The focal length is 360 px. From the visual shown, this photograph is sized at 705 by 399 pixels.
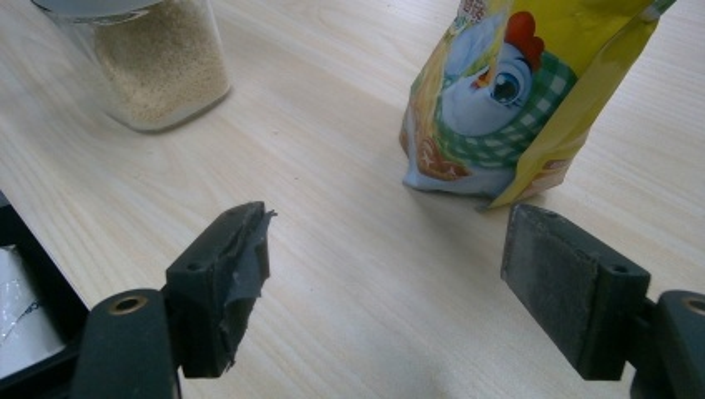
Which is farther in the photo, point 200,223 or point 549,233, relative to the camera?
point 200,223

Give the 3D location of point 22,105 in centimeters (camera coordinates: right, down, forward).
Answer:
(-20.9, -5.9, 22.8)

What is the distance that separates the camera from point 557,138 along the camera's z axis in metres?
0.122

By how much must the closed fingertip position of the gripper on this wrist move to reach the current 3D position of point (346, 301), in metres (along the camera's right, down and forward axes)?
(-0.011, 0.036, 0.037)

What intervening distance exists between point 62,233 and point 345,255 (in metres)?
0.134

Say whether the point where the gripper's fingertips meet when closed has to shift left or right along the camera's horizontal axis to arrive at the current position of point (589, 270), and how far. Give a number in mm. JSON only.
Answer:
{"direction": "right", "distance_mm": 37}

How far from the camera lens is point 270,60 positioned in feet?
0.860

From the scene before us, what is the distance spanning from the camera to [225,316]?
0.072m

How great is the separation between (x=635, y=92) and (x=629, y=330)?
248mm

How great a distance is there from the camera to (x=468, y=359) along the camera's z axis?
136 millimetres

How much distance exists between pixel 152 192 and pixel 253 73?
112 millimetres

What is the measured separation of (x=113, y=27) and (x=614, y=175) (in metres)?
0.265

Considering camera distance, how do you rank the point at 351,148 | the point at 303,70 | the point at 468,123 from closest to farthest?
the point at 468,123
the point at 351,148
the point at 303,70

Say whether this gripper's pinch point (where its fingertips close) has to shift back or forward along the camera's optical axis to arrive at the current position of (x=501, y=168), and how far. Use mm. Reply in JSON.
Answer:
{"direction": "forward", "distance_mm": 31}

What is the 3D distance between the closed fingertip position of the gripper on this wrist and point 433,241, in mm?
65

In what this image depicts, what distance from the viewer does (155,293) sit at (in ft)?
0.220

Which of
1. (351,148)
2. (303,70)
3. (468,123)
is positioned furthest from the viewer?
(303,70)

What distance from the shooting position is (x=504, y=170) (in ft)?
0.474

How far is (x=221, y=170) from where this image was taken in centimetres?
19.4

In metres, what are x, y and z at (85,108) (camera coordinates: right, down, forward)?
(-0.168, -0.057, 0.227)

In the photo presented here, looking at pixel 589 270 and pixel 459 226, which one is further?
pixel 459 226

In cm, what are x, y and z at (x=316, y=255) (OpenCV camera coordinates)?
(-1.6, 2.5, 16.3)

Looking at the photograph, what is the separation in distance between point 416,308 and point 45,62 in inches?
12.08

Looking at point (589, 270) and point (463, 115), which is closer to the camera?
point (589, 270)

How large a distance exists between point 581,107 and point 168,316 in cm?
12.1

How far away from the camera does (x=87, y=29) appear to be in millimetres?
165

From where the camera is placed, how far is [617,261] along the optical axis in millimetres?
69
